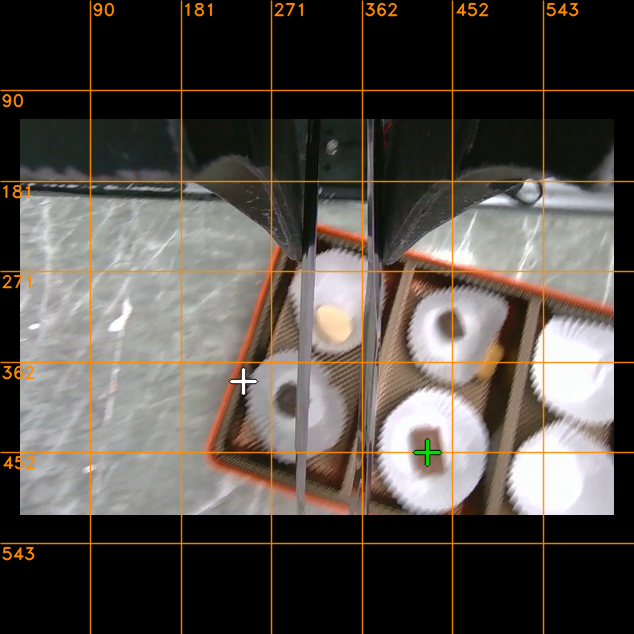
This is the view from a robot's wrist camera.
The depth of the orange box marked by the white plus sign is 300 mm.
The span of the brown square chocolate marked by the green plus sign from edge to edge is 24 mm.
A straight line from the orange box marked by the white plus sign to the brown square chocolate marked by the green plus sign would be 157 mm long.
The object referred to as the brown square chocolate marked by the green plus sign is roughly 37 mm long.
